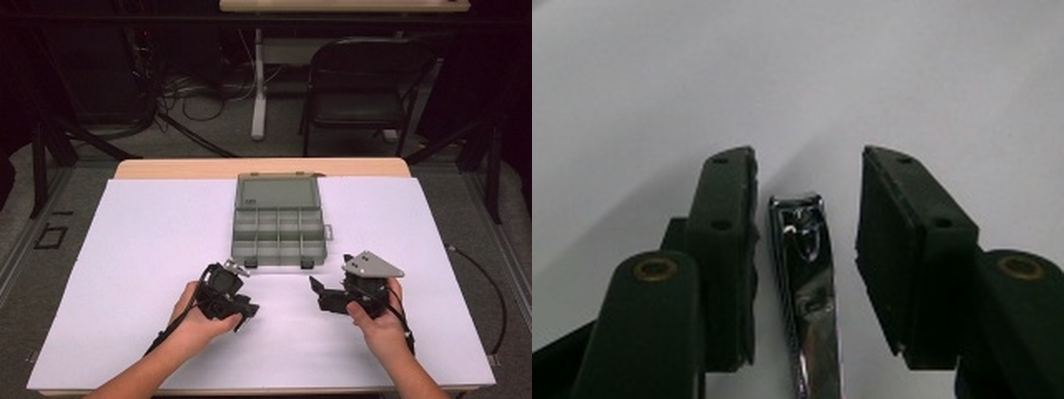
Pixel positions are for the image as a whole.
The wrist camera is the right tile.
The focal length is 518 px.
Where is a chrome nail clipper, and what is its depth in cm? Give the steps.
Pixel: (811, 324)
Edge pixels: (786, 329), (833, 323)
Span in pixels = √((833 - 786)² + (329 - 323)²) = 47 px
Physical span ≈ 1.1 cm
Distance from the camera = focal length × physical span / span in pixels = 518 × 1.1 / 47 = 12.1 cm
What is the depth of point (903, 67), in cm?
13.9
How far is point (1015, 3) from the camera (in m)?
0.152
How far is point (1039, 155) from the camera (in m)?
0.142
